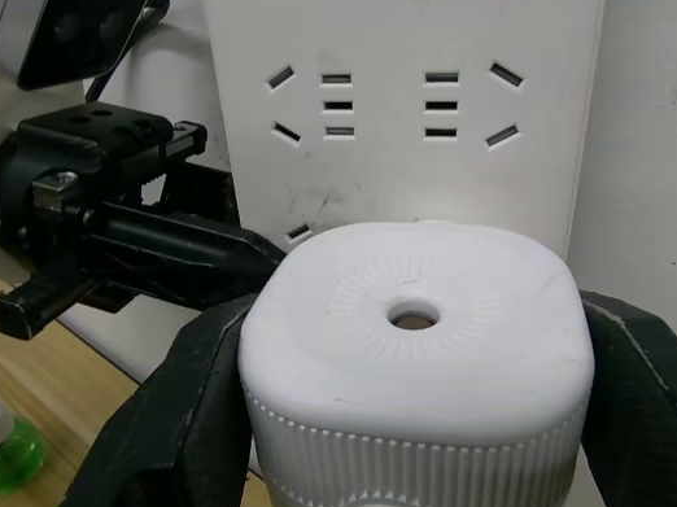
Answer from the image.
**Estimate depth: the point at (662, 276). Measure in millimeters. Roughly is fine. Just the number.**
176

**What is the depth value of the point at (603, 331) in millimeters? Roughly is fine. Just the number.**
79

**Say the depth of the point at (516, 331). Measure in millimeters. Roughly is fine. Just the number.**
76

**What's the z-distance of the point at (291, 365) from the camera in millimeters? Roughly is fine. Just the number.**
74

